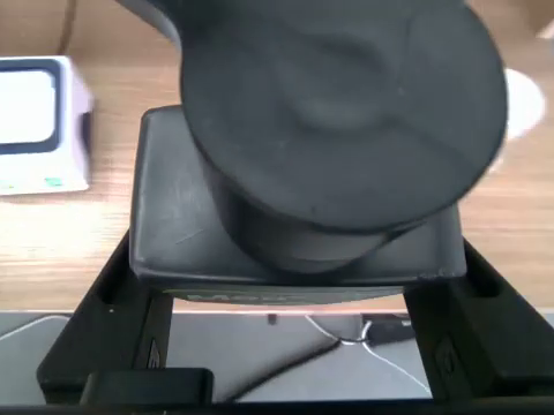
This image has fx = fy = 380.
So how far away from us is the spot at (254, 357) in this picture (inches)? Round it. Just the number. 38
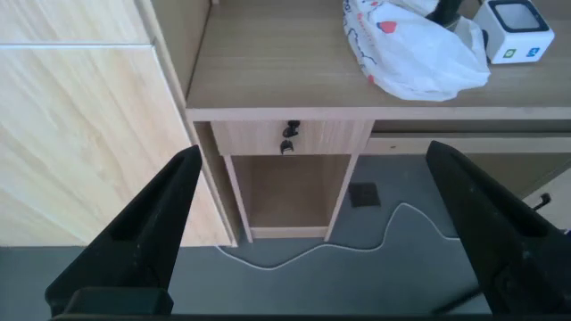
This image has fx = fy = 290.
So how far away from us is the spot at (482, 207) in this picture (inches)? Round it. Just the number. 4
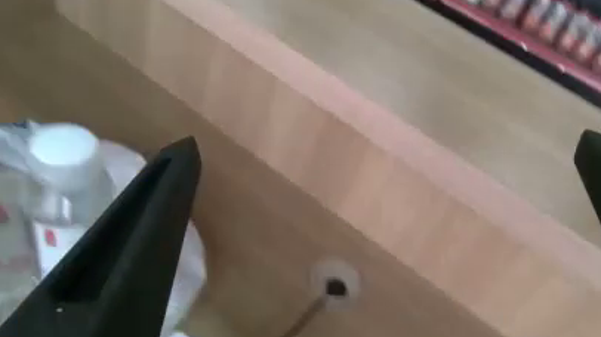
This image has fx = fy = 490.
So how far away from us is the spot at (403, 246) in this picture (inches)? Round it. Just the number. 22
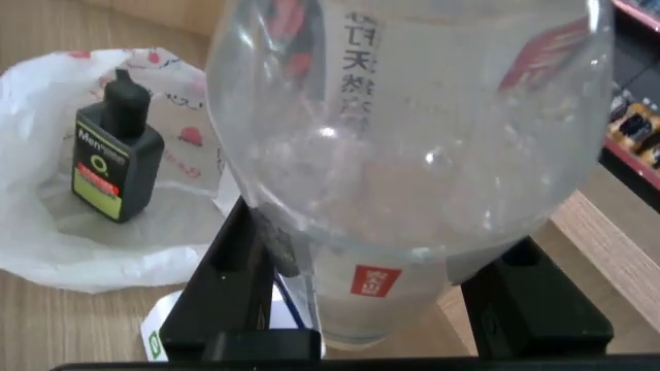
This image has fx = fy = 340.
So how far away from us is the spot at (23, 192) in this picture (inches)? Round it. Just the number. 10
